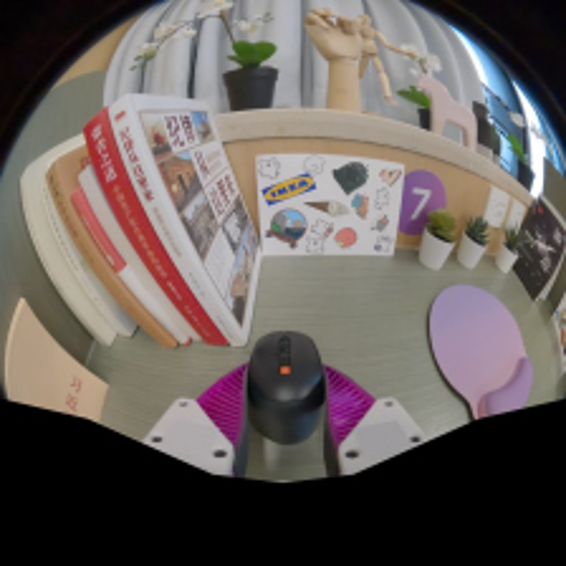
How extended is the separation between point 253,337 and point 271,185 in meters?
0.19

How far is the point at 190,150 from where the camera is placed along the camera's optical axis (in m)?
0.16

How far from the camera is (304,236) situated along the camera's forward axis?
12.50 inches

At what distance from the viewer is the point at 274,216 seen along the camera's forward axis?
301 mm

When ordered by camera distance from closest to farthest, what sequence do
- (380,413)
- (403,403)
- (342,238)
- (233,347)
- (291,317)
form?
(380,413) < (403,403) < (233,347) < (291,317) < (342,238)

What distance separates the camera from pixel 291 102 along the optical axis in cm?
43.5

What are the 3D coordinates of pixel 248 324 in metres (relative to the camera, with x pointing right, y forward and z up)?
(-0.037, 0.233, -0.046)

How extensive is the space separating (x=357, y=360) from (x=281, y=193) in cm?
22.7

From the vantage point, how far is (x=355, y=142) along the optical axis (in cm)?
23.9

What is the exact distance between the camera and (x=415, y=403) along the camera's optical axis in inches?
6.42

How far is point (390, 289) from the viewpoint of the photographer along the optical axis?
0.28 metres

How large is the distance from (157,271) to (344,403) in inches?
6.28

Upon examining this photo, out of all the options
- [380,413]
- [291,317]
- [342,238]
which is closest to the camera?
[380,413]

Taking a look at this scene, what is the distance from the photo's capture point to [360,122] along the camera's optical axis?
0.22 m

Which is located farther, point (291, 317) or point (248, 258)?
point (248, 258)

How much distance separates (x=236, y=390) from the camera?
4.51 inches

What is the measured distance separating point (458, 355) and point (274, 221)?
0.30 meters

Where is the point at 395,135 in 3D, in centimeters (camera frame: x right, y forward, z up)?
(15.3, 22.1, 20.0)

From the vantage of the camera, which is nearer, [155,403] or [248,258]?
[155,403]

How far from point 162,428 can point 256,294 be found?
0.22 meters

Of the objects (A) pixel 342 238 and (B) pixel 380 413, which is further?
(A) pixel 342 238

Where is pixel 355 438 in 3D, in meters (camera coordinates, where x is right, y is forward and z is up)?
(0.029, 0.069, -0.063)
